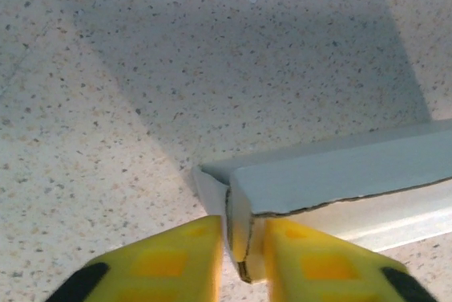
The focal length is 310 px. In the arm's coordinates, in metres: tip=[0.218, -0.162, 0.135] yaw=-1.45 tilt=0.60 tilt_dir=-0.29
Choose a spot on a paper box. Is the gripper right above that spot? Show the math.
Paper box: pixel (360, 168)
Going straight down, the gripper lands at: (243, 234)
Offset right in the image ≈ 0.044 m
Offset up in the image ≈ 0.018 m
Image right, in the arm's axes = (cos(yaw), sin(yaw)) = (cos(-1.45), sin(-1.45)) = (0.121, -0.993)
Image up, in the arm's axes = (-sin(yaw), cos(yaw)) = (0.993, 0.121)
Move = offset right × image right + offset up × image up = 0.044 × (0.121, -0.993) + 0.018 × (0.993, 0.121) = (0.023, -0.042) m
New position = tip + move = (0.218, -0.162) + (0.023, -0.042) = (0.241, -0.204) m
Distance to move = √(0.023² + (-0.042)²) = 0.048 m
Lined up (within 0.02 m)? 0.048 ≥ 0.02, so no
